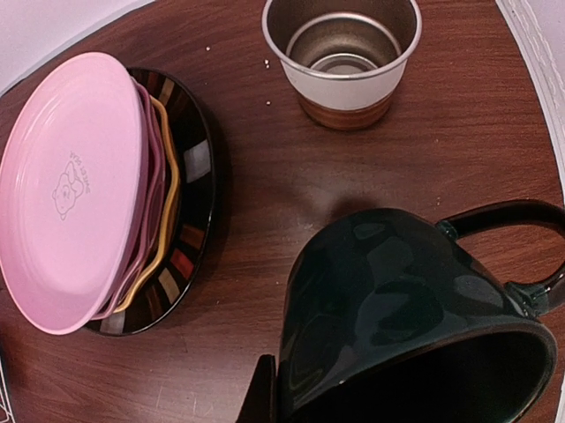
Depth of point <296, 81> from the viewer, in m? 0.145 metres
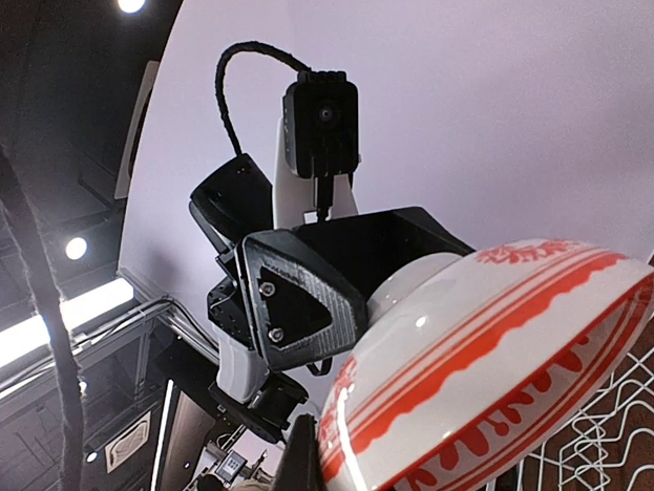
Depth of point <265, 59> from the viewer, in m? 0.539 metres
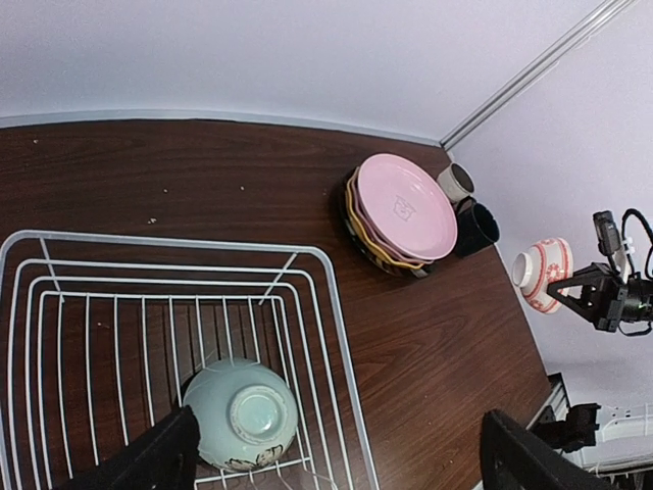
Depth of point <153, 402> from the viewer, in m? 0.296 metres
